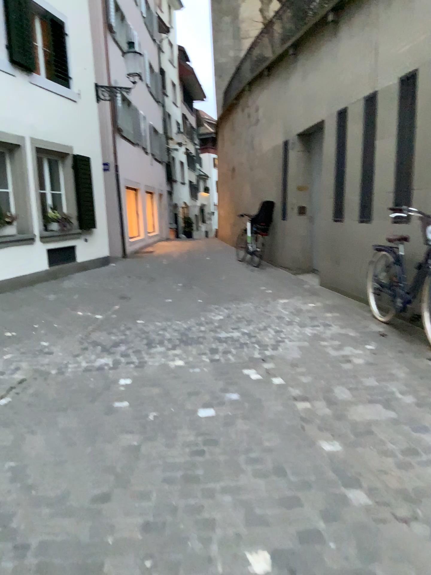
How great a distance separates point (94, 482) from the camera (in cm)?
234

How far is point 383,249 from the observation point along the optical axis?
457 cm

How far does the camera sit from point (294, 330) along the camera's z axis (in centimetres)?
487

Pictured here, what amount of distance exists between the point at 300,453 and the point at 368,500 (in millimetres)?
487

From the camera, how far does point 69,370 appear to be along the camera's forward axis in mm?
4168

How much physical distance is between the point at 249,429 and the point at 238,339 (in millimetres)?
1967

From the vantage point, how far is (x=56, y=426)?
305cm

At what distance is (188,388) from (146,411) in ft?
1.44

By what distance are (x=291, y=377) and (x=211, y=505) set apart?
5.33ft

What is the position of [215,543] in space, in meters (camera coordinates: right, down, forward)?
(0.00, 1.01, 1.84)

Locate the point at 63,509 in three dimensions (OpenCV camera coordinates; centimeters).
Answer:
(-68, 103, 214)

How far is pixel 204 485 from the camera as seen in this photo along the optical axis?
224 centimetres

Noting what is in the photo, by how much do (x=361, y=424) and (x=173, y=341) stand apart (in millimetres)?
2494

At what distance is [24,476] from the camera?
2.47 meters

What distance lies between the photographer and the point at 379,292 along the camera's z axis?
4.61 meters

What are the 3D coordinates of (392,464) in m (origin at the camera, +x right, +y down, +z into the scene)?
(0.85, 0.88, 2.28)

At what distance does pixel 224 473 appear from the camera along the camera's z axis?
7.62ft

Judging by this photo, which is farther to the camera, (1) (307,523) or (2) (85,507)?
(2) (85,507)

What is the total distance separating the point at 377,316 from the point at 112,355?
8.60ft
